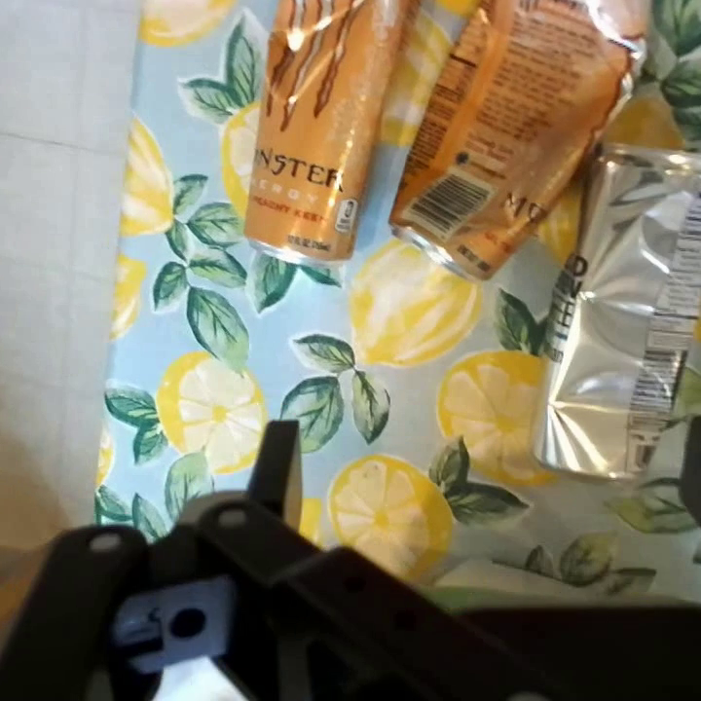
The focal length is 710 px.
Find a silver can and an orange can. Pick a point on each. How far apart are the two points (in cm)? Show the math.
Silver can: at (624, 313), depth ~ 30.6 cm
Orange can: at (534, 89), depth ~ 31.2 cm
Gap in the image plane ~ 10.5 cm
Depth gap = 31.2 - 30.6 = 0.6 cm
Distance = sqrt(gap in the image plane**2 + depth gap**2) = sqrt(10.5**2 + 0.6**2) = 10.5 cm
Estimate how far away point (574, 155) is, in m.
0.310
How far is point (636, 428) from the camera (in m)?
0.318
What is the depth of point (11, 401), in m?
1.371
